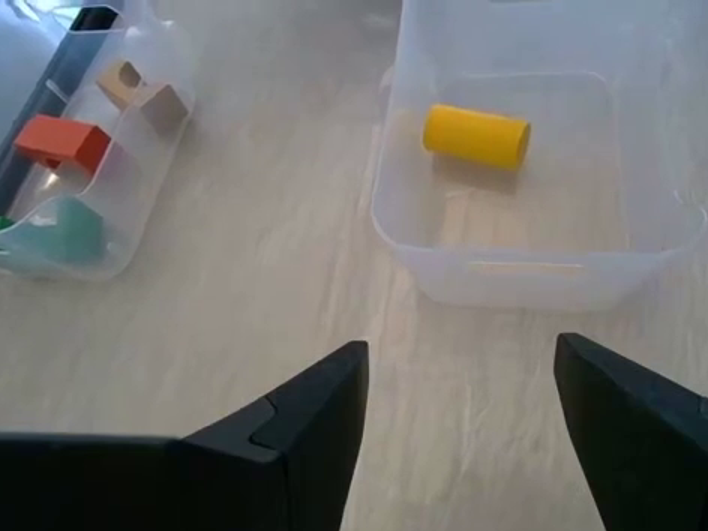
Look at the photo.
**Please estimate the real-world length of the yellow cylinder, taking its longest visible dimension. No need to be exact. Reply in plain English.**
Along its longest axis, the yellow cylinder measures 6 cm.

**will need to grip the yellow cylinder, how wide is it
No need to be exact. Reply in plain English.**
Measured across, the yellow cylinder comes to 3 cm.

